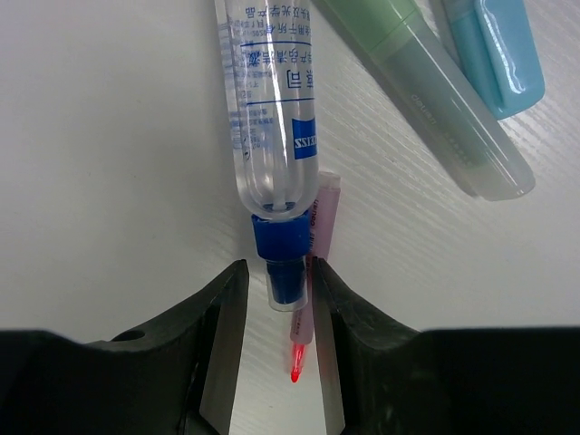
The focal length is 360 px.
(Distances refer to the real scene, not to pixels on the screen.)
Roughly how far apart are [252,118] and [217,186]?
4.4cm

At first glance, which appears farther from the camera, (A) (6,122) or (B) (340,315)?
(A) (6,122)

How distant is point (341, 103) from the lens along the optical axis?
143 mm

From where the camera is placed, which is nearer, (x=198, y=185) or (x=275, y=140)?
(x=275, y=140)

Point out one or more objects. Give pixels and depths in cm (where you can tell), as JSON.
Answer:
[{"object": "green highlighter", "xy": [426, 101], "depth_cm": 13.0}, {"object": "clear pen", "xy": [325, 222]}]

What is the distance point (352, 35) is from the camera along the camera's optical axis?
0.431ft

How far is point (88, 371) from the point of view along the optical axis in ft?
0.130

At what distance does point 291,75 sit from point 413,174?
0.224 feet

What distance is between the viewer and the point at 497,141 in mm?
131

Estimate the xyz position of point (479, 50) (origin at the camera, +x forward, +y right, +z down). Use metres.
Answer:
(0.125, 0.067, -0.060)

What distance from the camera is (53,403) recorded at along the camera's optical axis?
0.035m

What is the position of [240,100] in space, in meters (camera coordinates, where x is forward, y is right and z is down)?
(0.120, -0.017, -0.040)

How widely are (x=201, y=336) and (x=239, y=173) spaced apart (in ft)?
0.222

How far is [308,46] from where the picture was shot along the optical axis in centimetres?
12.1

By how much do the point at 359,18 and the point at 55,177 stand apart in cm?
14.0

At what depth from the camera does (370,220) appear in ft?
0.518

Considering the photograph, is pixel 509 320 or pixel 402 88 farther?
pixel 509 320

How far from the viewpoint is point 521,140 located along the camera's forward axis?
0.146 metres
